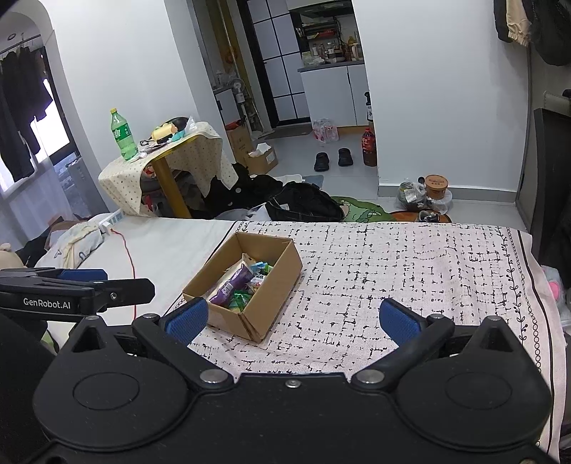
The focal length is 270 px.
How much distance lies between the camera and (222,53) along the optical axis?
107.57 inches

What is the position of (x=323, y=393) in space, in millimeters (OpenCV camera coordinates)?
(7, 35, 51)

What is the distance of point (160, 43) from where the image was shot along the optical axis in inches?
50.24

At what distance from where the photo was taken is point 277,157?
2.481 m

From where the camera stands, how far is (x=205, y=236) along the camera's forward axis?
80.9 cm

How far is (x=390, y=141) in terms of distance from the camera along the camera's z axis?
4.459 feet

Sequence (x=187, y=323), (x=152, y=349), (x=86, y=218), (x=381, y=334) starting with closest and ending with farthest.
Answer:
(x=152, y=349), (x=187, y=323), (x=381, y=334), (x=86, y=218)

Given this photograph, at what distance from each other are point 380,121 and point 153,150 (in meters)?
1.140

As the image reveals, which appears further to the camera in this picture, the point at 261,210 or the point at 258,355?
the point at 261,210

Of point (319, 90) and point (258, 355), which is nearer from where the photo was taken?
point (258, 355)

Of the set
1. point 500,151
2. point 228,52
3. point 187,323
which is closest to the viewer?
point 187,323

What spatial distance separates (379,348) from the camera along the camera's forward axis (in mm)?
401

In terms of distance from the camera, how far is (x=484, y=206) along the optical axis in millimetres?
1275

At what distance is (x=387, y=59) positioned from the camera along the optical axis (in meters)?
1.068

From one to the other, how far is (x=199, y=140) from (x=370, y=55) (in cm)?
100.1

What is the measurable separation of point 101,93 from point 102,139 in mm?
318

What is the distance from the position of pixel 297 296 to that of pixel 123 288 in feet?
1.380

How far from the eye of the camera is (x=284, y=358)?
0.405 m

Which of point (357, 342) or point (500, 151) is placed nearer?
point (357, 342)

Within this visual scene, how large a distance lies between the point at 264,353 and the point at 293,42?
3.249 metres

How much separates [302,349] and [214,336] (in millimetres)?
175

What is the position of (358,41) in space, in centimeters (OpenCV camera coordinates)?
(69.8, -205.4, 221.4)

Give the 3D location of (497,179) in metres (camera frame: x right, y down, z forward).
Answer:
(1.207, -0.331, 1.207)
